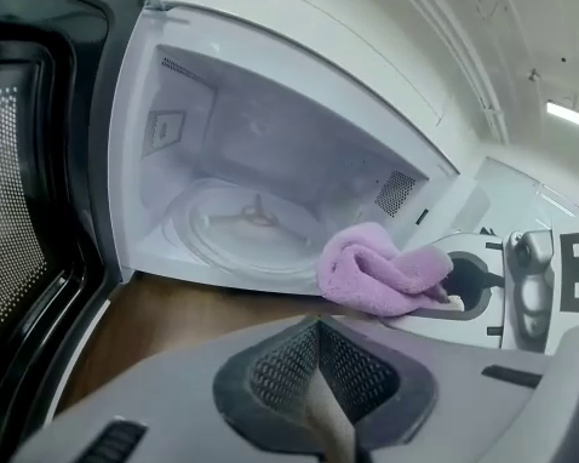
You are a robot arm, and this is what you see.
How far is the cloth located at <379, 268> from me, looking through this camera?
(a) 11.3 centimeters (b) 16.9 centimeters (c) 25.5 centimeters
(a)

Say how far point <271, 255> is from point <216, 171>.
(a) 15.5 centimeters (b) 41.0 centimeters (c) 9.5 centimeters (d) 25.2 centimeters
(d)

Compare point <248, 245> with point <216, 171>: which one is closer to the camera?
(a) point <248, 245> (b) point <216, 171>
(a)

